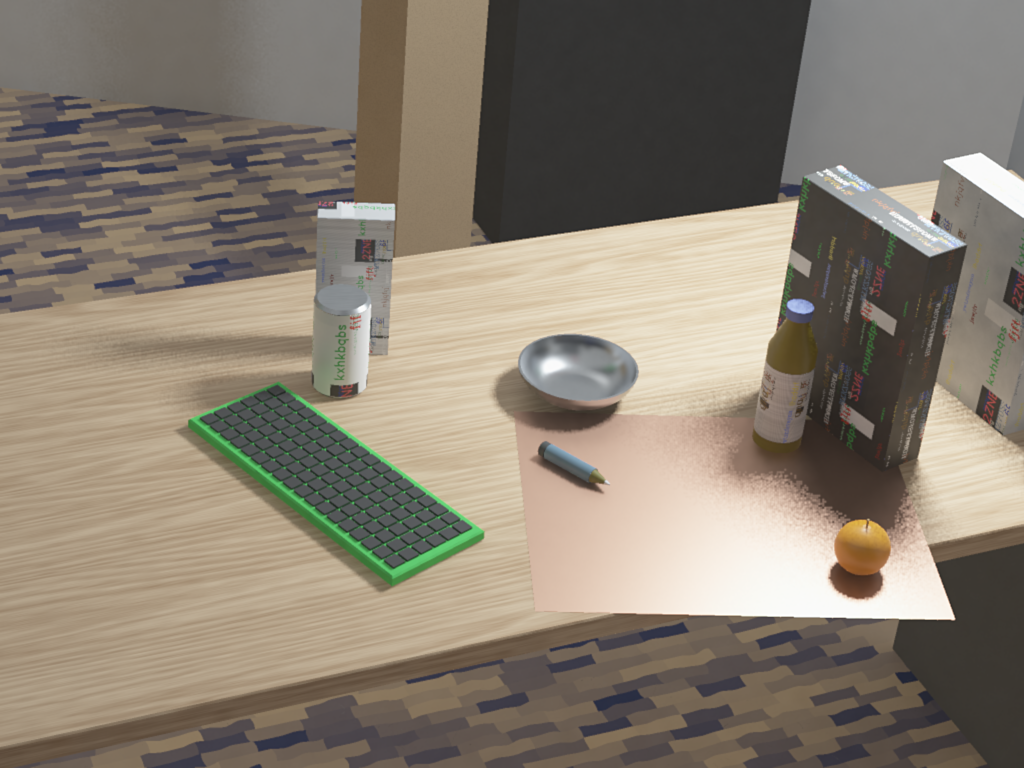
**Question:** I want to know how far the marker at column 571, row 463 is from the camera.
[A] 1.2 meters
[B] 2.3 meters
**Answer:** [B]

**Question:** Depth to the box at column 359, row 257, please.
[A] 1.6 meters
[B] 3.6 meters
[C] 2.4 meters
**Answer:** [C]

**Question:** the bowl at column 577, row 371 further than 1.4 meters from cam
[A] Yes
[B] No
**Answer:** [A]

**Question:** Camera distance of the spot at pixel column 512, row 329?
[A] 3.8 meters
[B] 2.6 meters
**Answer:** [B]

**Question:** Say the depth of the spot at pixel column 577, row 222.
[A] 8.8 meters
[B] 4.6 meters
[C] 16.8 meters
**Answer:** [B]

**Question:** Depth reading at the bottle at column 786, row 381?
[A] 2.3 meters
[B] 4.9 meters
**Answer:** [A]

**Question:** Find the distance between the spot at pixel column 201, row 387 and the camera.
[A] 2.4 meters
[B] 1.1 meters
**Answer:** [A]

